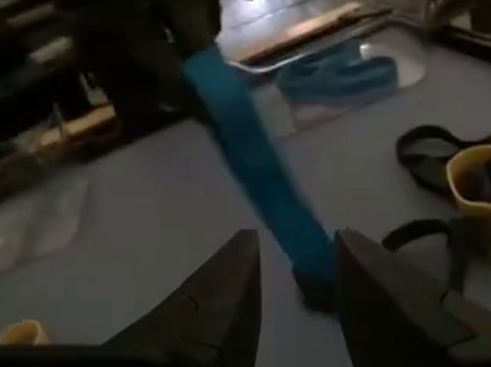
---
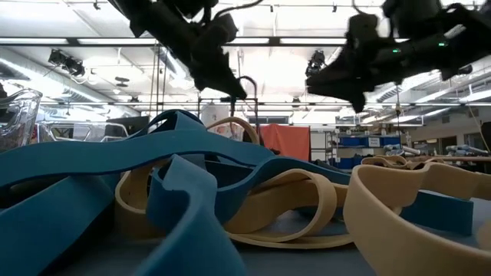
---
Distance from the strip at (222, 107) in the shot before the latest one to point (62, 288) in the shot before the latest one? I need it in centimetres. 28.9 cm
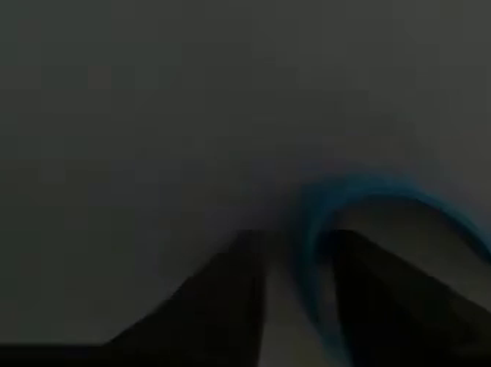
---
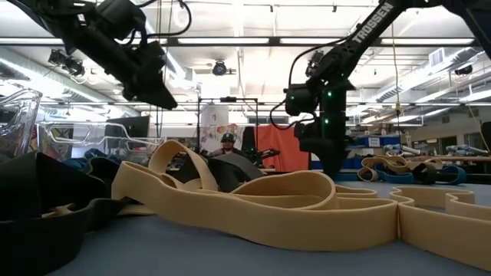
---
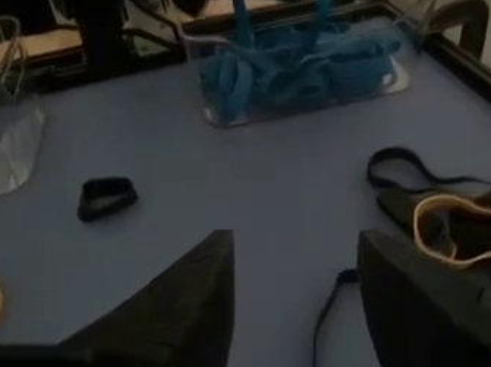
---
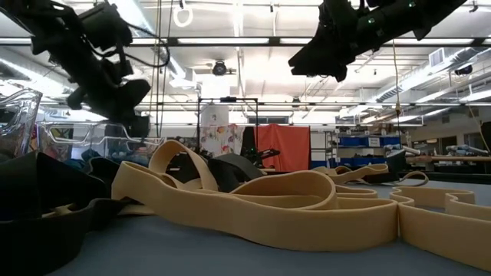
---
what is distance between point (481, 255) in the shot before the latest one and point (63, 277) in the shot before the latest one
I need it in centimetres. 29.8 cm
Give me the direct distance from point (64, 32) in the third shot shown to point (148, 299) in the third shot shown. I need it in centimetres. 5.9 cm
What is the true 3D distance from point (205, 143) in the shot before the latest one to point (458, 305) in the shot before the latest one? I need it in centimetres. 41.1 cm
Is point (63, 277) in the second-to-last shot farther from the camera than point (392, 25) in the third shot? yes
